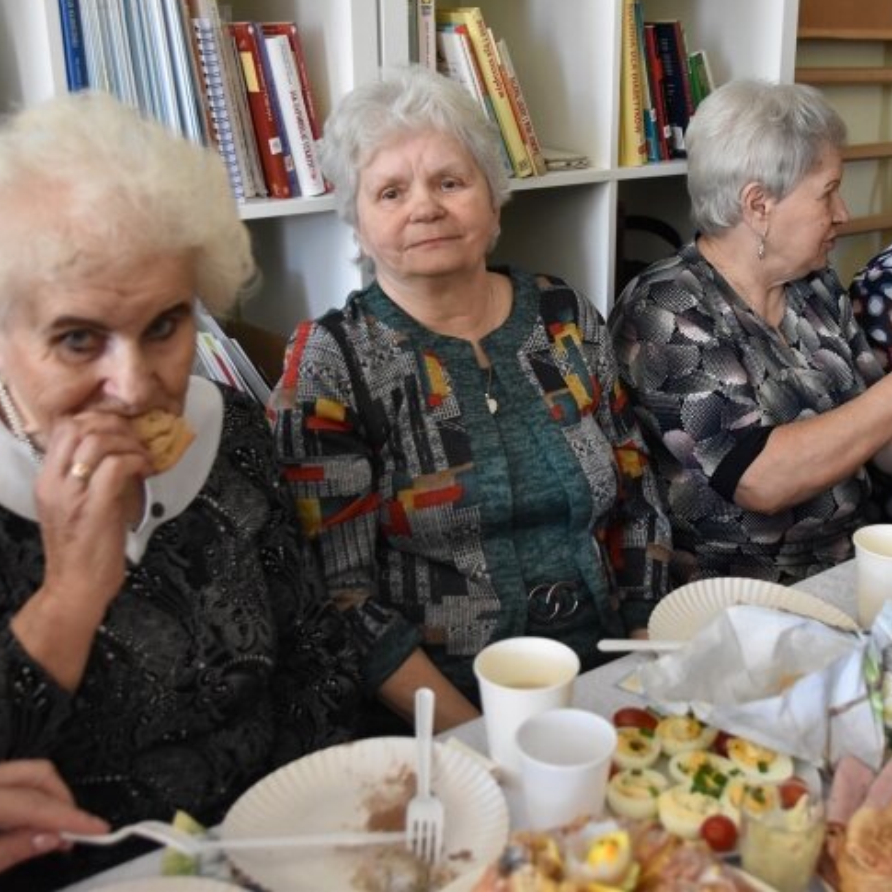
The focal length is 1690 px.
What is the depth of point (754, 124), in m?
1.755
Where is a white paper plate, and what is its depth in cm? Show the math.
Position in the image: (352, 804)
Opposite edges: (223, 826), (499, 793)
Apparent size = √((499 − 223)² + (826 − 793)²) = 278 px
True size ≈ 17.9 cm
Depth = focal length × true size ÷ apparent size = 1690 × 17.9 ÷ 278 = 108.8 cm
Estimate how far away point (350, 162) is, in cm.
155.1
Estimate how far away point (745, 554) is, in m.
1.746
